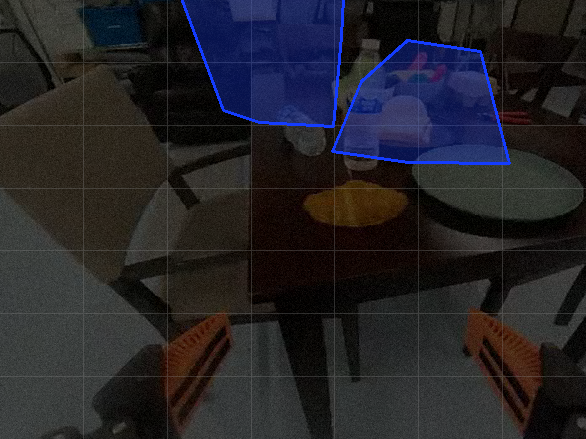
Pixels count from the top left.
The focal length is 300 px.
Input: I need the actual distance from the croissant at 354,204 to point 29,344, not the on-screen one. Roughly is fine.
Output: 141 cm
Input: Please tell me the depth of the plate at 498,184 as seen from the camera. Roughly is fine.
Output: 44 cm
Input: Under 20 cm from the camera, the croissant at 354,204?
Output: No
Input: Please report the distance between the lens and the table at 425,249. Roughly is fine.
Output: 35 cm
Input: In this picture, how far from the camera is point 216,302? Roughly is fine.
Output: 71 cm
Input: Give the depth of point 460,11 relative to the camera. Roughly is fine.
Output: 383 cm
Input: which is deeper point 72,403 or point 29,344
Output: Point 29,344
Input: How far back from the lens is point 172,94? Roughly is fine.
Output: 258 cm
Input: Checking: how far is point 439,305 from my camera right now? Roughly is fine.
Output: 108 cm
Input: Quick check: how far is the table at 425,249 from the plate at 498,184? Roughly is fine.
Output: 22 cm
